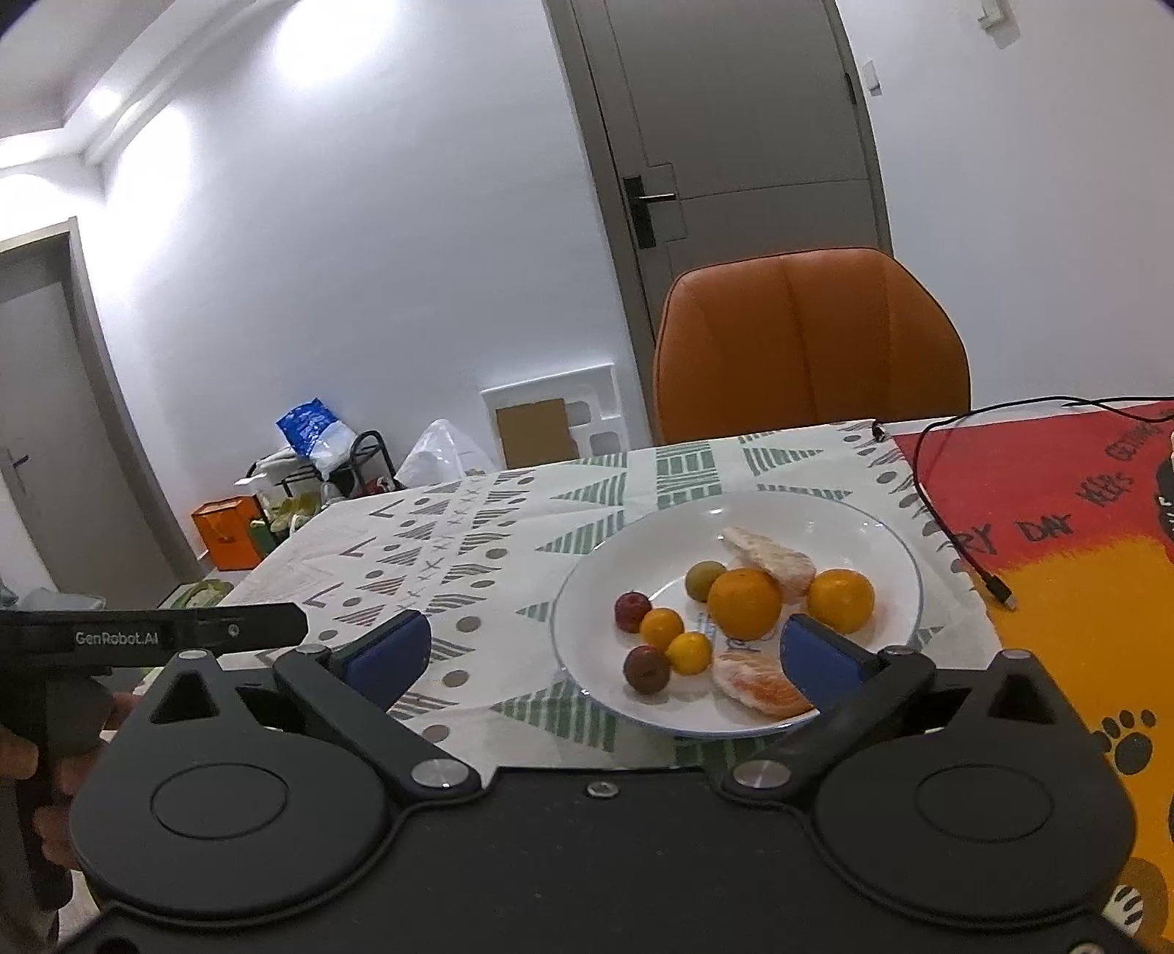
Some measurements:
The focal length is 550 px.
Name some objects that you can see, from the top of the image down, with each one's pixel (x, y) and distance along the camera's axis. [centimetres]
gray door: [734, 131]; 137.2 cm
brown leather chair: [795, 340]; 76.3 cm
blue plastic bag: [310, 428]; 184.8 cm
white plastic bag: [442, 453]; 174.5 cm
orange box: [223, 525]; 214.8 cm
white plate: [652, 556]; 36.7 cm
green olive: [699, 579]; 32.9 cm
black USB cable: [997, 588]; 26.9 cm
orange fruit: [843, 600]; 26.4 cm
orange fruit: [746, 603]; 28.4 cm
dark red fruit: [630, 608]; 32.2 cm
orange fruit: [658, 628]; 29.8 cm
orange fruit: [689, 654]; 27.5 cm
dark red fruit: [646, 668]; 27.1 cm
cooked chicken piece: [757, 681]; 23.8 cm

